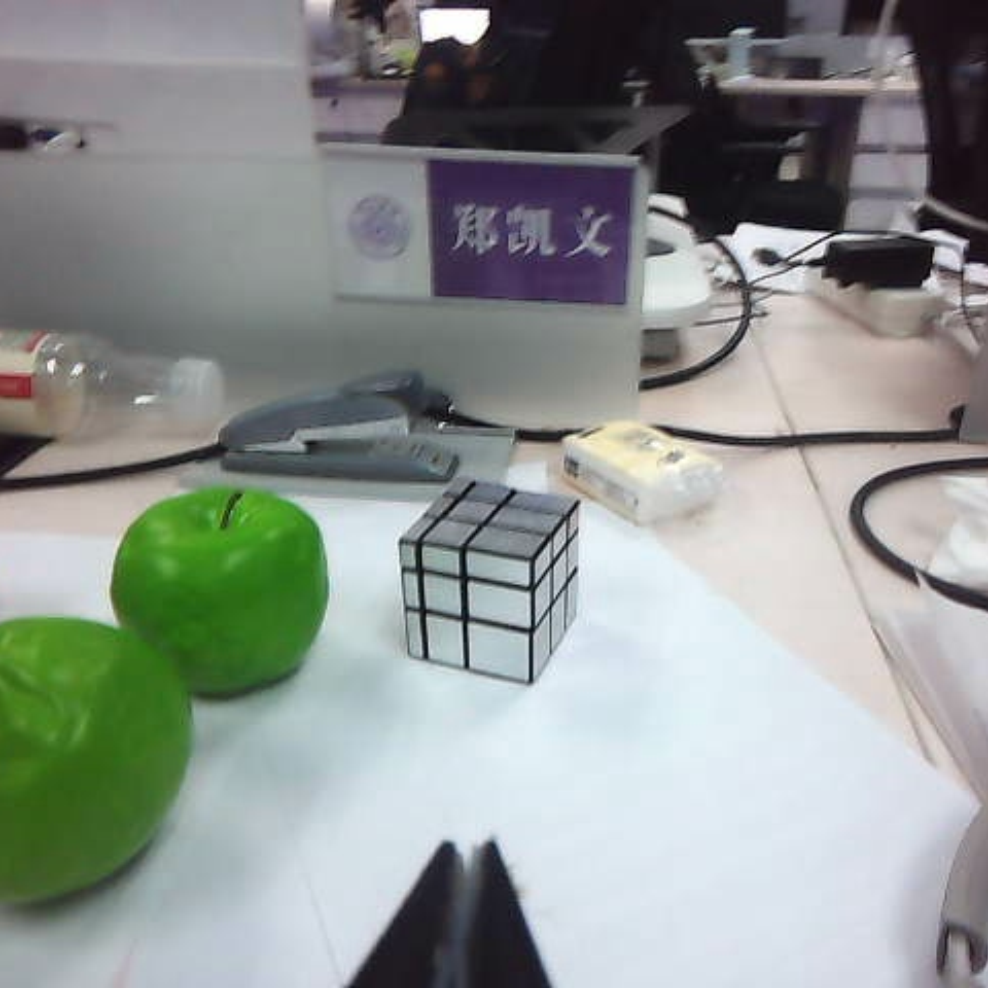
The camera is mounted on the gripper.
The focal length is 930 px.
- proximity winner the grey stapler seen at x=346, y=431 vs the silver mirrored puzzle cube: the silver mirrored puzzle cube
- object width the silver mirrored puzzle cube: 8 centimetres
